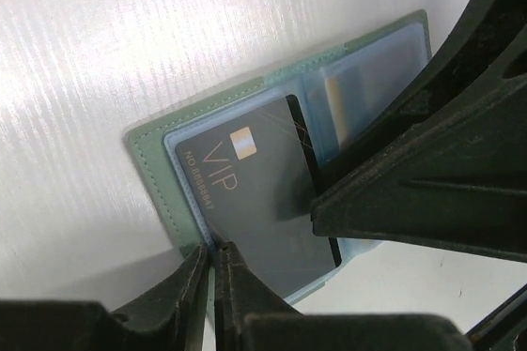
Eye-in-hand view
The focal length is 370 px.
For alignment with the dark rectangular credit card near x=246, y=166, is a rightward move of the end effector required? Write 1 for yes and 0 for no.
1
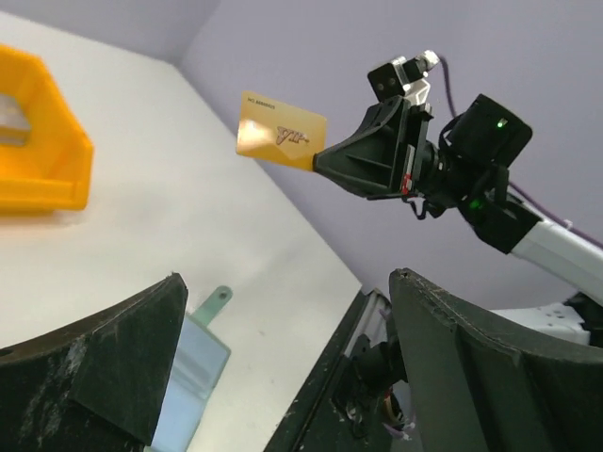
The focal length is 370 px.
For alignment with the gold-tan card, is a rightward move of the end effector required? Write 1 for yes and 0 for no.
0
